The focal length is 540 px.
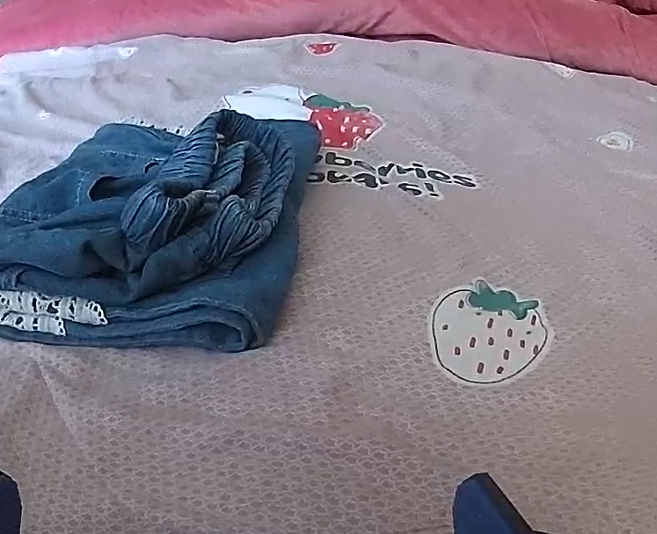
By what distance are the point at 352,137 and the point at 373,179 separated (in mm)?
77

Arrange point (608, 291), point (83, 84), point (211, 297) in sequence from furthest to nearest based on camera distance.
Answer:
point (83, 84)
point (608, 291)
point (211, 297)

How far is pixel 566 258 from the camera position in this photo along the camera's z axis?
29.3cm

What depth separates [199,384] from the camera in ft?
0.722

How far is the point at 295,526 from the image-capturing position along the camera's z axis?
166 millimetres

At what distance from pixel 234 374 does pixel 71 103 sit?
19.62 inches

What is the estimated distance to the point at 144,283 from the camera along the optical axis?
0.243 m

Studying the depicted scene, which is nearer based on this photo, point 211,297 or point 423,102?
point 211,297

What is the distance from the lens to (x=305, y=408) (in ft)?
0.680

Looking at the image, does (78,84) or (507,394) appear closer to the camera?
(507,394)

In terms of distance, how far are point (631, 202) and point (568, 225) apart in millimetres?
70

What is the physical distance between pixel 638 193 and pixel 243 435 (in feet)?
1.082

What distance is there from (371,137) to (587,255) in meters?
0.207

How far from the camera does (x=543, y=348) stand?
0.762 ft

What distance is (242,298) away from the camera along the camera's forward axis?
0.767 feet

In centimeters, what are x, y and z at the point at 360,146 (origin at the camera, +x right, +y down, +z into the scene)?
(2.7, -9.6, 42.3)

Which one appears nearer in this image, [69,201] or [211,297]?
[211,297]

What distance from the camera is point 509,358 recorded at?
0.227 m

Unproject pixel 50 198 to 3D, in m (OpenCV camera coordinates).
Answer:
(-0.160, -0.044, 0.284)

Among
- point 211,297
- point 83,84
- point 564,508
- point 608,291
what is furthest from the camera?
point 83,84

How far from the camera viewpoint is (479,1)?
684mm

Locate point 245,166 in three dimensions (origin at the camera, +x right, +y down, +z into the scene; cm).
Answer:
(-4.6, -5.8, 30.4)

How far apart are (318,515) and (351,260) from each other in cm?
15.3
